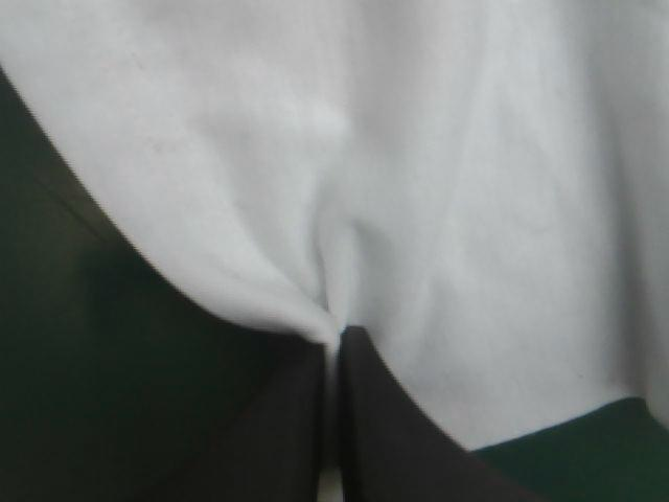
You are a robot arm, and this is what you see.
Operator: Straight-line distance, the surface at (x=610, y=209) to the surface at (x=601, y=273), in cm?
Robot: 1.5 cm.
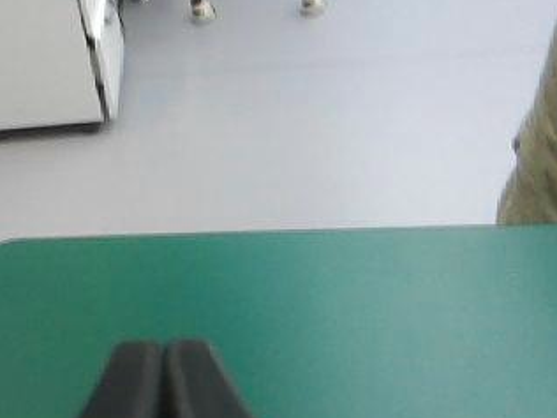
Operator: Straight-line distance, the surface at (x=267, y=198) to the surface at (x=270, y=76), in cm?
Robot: 55.5 cm.
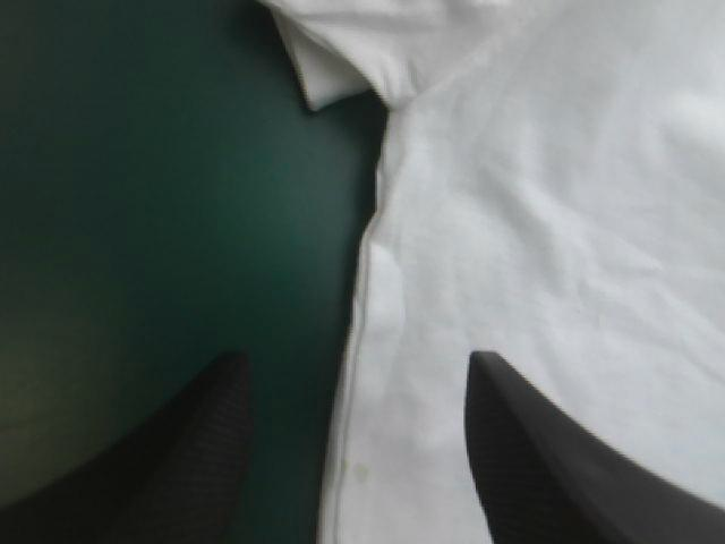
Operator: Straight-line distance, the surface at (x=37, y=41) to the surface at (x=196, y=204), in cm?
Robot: 6.4 cm.
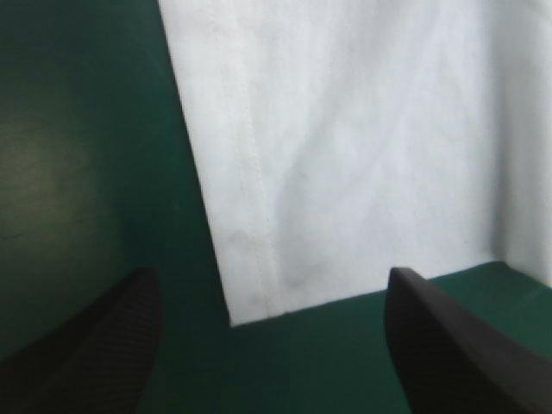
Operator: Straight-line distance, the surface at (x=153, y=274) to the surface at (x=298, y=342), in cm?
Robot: 7.5 cm.
